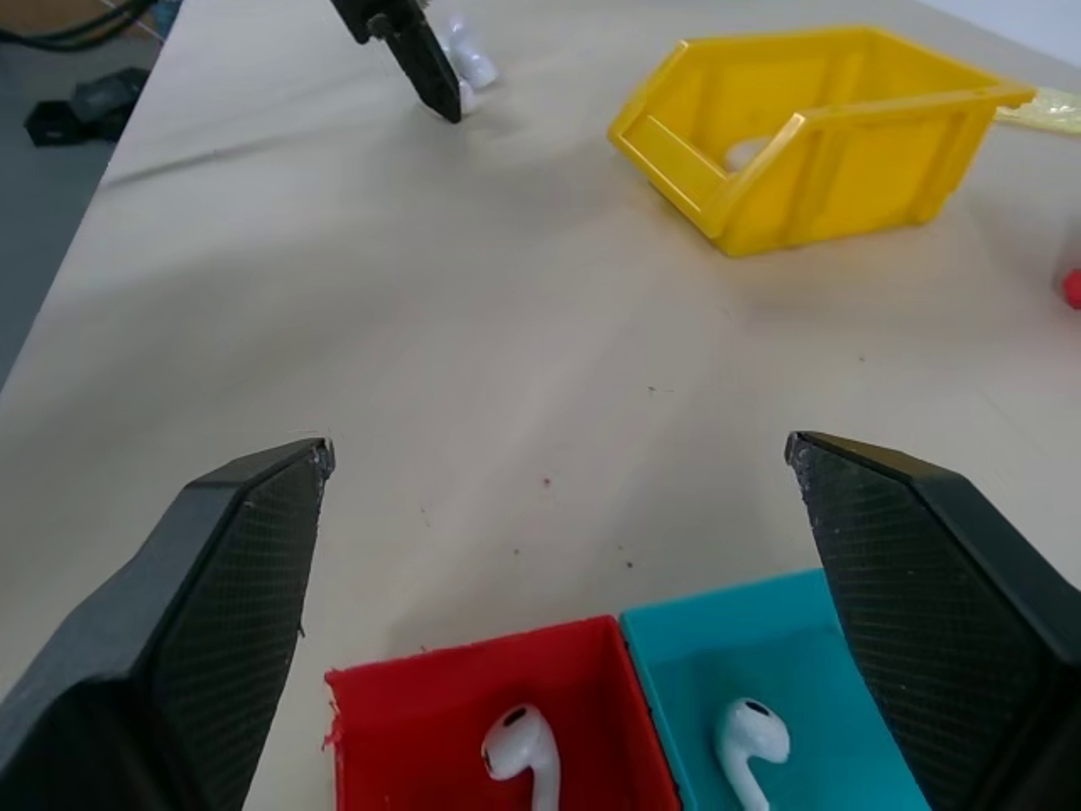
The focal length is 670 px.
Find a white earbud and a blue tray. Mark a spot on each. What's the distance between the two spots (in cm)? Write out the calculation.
White earbud: at (519, 742), depth ≈ 15.7 cm
Blue tray: at (752, 634), depth ≈ 18.9 cm
Offset across the image ≈ 6.7 cm
Depth offset = 18.9 - 15.7 = 3.2 cm
Total distance = √(offset across the image² + depth offset²) = √(6.7² + 3.2²) = 7.4 cm
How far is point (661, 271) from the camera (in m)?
0.345
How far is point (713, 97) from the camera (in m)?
0.406
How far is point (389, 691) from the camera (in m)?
0.162
